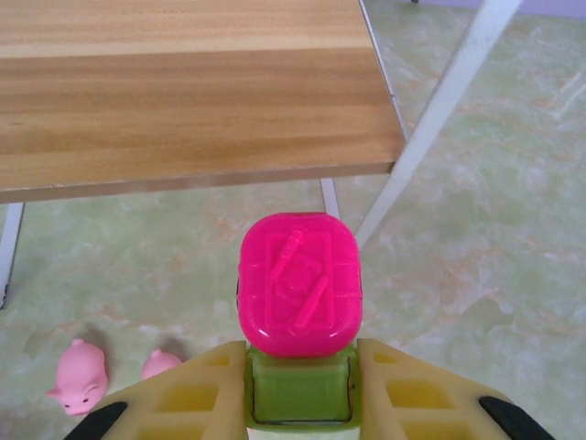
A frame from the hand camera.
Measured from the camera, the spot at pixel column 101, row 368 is 25.2 cm away.
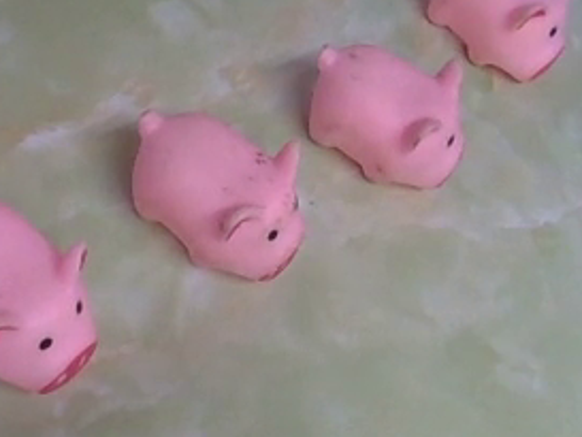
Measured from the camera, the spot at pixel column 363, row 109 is 23.0 cm away.
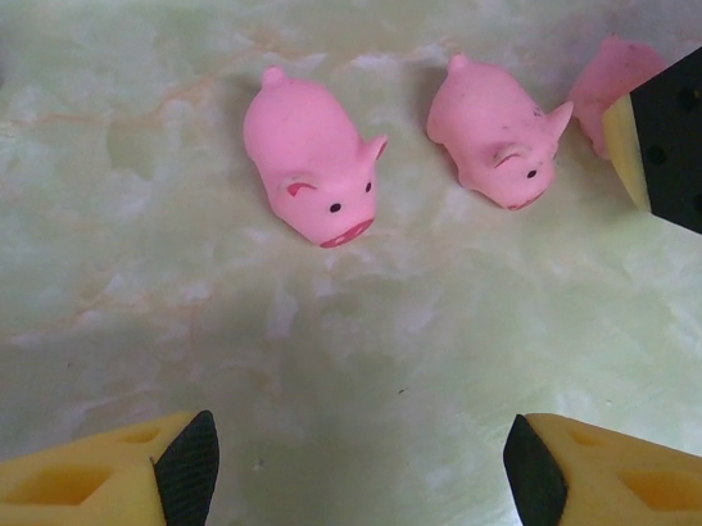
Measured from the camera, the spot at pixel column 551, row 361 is 15.6 cm away.
